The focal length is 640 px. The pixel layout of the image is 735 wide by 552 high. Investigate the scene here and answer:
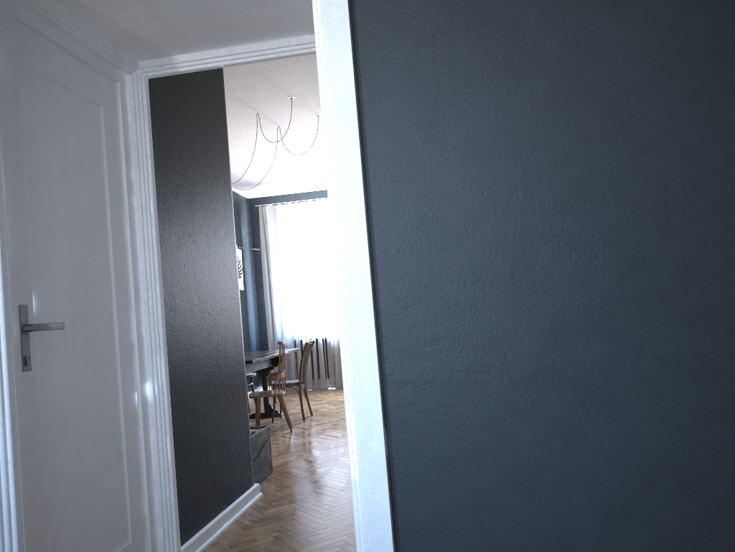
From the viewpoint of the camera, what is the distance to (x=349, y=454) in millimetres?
1649

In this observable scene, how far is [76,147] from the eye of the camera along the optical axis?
7.89 ft

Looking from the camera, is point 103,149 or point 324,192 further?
point 324,192

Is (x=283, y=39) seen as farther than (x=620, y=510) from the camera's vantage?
Yes

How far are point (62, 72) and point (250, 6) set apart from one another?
733mm

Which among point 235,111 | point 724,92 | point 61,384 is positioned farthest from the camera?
point 235,111

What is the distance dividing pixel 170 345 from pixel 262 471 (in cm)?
163

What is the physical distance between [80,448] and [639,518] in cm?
183

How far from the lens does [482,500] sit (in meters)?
1.59

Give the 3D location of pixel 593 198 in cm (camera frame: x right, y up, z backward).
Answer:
(56, 22, -157)

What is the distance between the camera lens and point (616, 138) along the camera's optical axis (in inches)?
61.8

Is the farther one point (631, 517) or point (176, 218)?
point (176, 218)

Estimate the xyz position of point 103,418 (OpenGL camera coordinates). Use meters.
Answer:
(-1.01, -0.50, -2.43)

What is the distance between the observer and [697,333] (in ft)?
5.01

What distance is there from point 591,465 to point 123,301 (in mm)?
1919

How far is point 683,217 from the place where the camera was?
1.54 metres

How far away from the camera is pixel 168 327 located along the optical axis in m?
2.95

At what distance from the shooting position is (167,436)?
8.97 ft

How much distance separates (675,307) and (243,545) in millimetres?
2343

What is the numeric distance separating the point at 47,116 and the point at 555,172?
1758mm

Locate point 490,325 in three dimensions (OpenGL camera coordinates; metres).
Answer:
(0.31, -0.10, -1.60)

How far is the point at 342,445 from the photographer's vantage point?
5160 millimetres

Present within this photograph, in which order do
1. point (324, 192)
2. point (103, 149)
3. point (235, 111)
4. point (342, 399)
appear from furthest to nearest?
point (324, 192) → point (342, 399) → point (235, 111) → point (103, 149)
